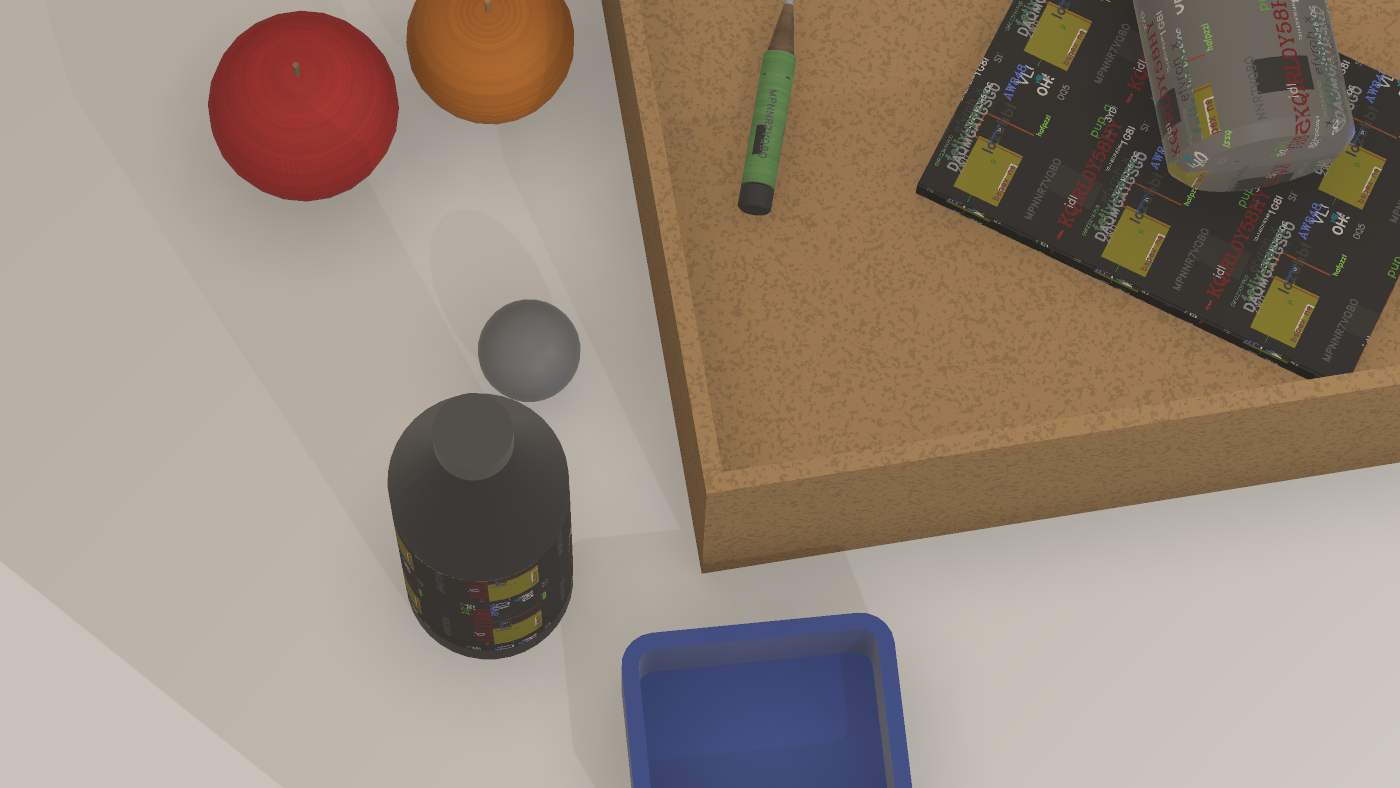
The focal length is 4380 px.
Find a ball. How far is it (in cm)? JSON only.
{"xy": [529, 350], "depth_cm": 180.2}
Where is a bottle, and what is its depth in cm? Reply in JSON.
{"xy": [483, 524], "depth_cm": 165.0}
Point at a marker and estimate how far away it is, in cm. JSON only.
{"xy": [769, 118], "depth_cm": 186.1}
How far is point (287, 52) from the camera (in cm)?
180.7
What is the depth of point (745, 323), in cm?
184.8
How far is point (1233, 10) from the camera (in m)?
1.797
